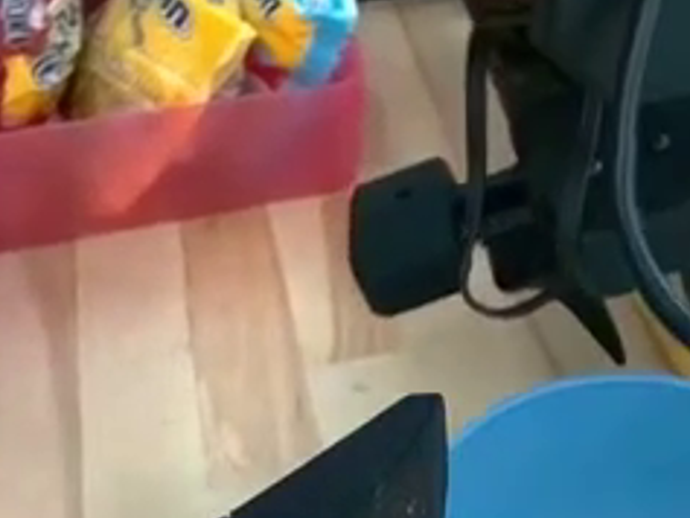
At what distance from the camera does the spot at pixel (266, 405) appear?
About 39.9 cm.
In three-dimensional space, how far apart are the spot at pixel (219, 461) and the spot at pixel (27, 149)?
It's about 15.6 cm.
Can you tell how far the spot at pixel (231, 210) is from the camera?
The depth is 48.4 cm.
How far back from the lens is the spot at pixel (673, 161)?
It's about 24.8 cm away.
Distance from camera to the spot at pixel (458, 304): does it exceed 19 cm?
Yes.
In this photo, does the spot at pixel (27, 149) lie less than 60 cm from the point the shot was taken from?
Yes.
